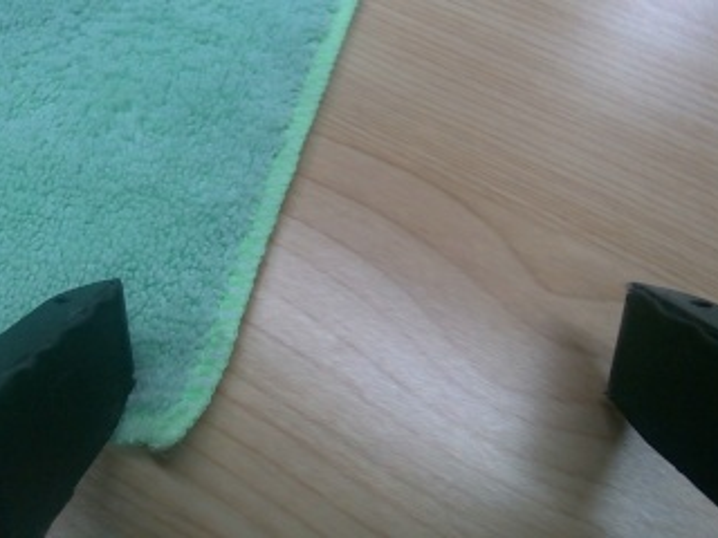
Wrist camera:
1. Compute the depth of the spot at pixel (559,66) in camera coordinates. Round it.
0.14 m
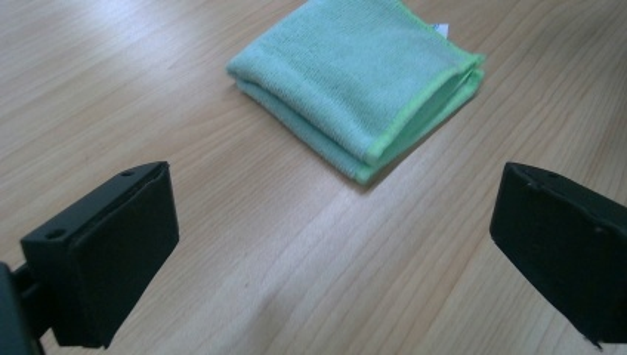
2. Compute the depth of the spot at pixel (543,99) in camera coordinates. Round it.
0.21 m
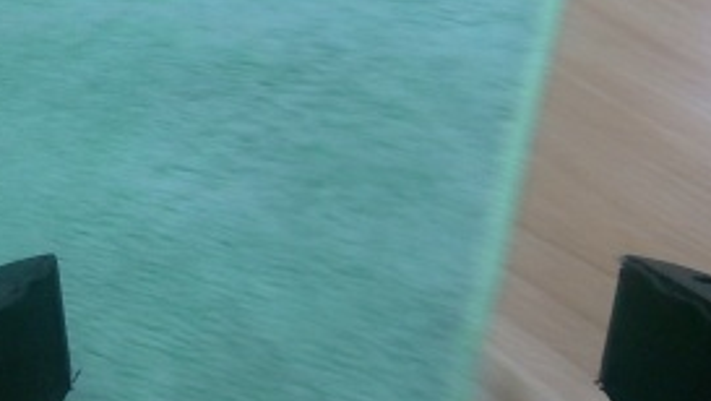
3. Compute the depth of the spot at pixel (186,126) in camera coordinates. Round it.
0.15 m
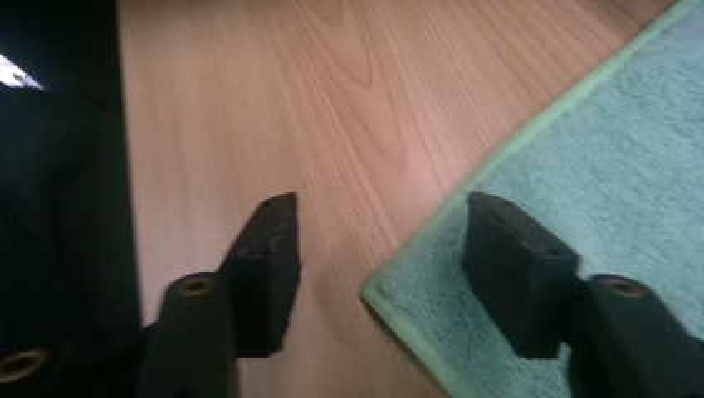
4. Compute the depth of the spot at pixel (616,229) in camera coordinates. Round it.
0.12 m
